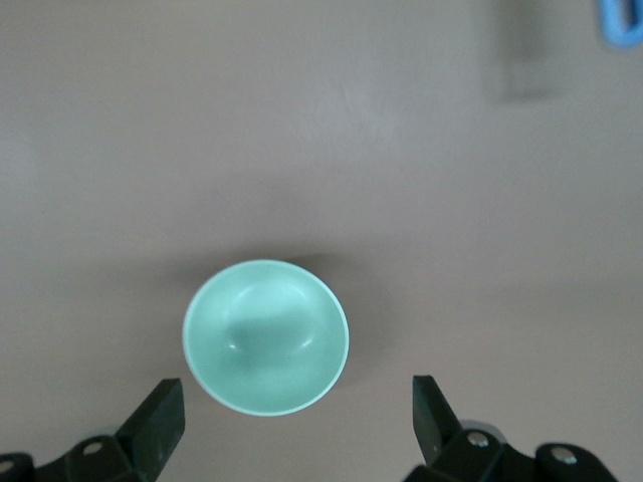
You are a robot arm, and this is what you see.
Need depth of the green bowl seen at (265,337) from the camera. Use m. 0.365m
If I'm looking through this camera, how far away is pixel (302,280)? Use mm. 345mm
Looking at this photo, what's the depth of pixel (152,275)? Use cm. 35.7cm
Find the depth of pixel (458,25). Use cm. 32.7cm
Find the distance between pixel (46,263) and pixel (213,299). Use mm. 161mm
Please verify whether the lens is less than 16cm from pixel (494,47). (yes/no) no
